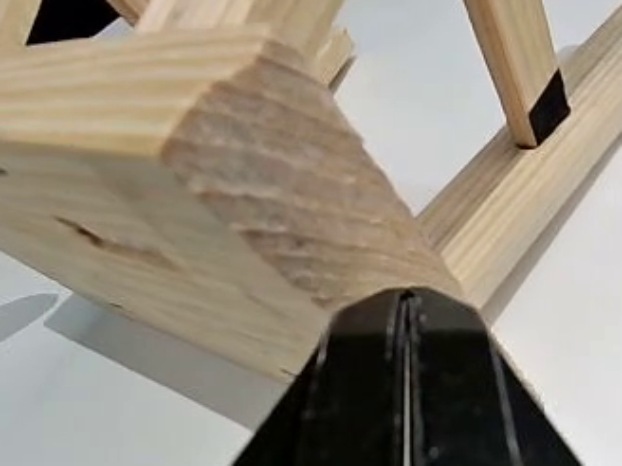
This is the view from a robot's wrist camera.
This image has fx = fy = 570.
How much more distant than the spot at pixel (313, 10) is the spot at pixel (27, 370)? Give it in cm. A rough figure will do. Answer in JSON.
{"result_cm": 20}
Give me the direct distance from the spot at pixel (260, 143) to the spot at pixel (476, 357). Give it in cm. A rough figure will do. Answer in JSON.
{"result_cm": 5}
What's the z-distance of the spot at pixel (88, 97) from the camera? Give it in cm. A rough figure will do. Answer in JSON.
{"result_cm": 12}
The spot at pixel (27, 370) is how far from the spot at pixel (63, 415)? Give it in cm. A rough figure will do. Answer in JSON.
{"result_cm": 5}
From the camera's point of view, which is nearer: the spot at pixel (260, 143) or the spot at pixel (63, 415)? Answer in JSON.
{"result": "spot at pixel (260, 143)"}
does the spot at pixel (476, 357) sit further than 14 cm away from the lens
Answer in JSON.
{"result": false}
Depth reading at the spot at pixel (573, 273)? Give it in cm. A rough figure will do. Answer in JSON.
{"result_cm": 19}
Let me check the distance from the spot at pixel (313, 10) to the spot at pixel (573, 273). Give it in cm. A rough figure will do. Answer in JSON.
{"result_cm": 13}
